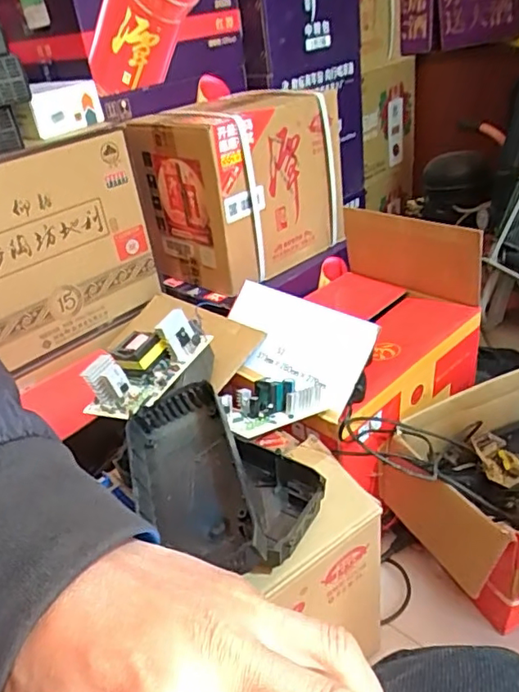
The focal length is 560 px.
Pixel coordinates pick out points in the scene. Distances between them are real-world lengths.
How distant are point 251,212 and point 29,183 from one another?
34.7 cm

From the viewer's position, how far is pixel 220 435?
1.903 ft

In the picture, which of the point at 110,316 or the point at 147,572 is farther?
the point at 110,316

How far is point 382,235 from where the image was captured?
980 millimetres

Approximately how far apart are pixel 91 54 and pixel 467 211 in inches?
36.15

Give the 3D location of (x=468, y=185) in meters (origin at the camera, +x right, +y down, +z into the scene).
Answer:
(0.497, -0.382, 1.319)

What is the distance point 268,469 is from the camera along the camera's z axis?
60.7 centimetres

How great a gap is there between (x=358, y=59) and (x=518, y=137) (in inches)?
15.22

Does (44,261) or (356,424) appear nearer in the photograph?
(356,424)

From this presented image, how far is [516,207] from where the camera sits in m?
1.121

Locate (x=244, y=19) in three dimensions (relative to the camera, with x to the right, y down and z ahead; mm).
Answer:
(-27, -576, 977)

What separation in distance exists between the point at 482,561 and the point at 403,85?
1264 mm

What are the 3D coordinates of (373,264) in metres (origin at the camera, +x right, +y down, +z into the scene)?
(0.213, -0.152, 1.036)

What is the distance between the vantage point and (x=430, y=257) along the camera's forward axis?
92.9 cm

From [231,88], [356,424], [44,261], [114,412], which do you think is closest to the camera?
[114,412]

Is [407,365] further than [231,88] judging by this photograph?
No

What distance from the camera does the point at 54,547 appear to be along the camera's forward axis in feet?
0.715

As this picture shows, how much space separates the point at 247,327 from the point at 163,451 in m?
0.325

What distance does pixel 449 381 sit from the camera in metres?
0.926

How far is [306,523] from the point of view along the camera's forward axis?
1.784 feet

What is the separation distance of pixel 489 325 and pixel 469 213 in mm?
286

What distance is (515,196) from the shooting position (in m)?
1.120

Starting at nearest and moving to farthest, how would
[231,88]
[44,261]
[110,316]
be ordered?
[44,261] → [110,316] → [231,88]
